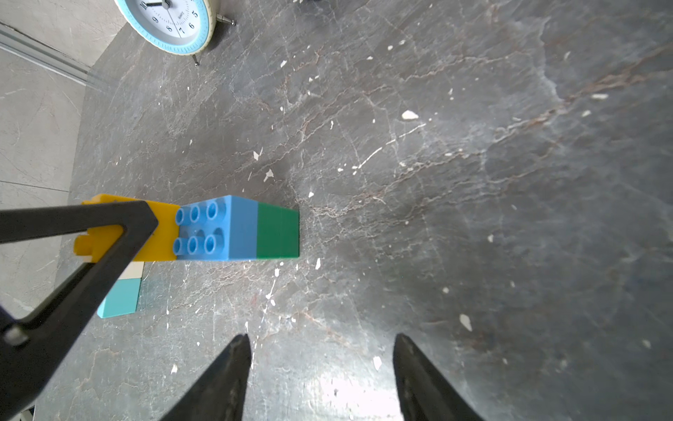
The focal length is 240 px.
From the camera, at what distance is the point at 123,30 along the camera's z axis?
0.440 m

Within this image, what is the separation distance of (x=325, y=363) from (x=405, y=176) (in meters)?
0.115

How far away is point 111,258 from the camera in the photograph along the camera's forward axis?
10.7 cm

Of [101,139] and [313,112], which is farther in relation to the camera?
[101,139]

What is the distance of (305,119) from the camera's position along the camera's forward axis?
0.179 m

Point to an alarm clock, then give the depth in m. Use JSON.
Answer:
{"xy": [171, 22], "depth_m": 0.227}

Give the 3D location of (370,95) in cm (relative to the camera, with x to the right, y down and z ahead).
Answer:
(3.0, -6.9, 15.2)

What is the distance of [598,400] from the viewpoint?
3.42 inches

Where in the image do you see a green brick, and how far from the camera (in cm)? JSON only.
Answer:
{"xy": [277, 232], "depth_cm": 15.1}

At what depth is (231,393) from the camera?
77mm

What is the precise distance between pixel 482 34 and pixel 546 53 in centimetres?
3.1

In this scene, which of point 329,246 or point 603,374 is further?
point 329,246

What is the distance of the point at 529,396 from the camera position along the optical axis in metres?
0.096

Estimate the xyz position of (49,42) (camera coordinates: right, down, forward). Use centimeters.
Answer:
(-60.1, -34.5, 51.6)

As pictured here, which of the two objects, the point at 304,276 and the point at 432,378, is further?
the point at 304,276

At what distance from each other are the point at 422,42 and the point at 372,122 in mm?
50

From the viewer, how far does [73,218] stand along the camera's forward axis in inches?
3.85

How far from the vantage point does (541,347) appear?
0.096 m

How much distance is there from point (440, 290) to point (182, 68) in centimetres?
35.8
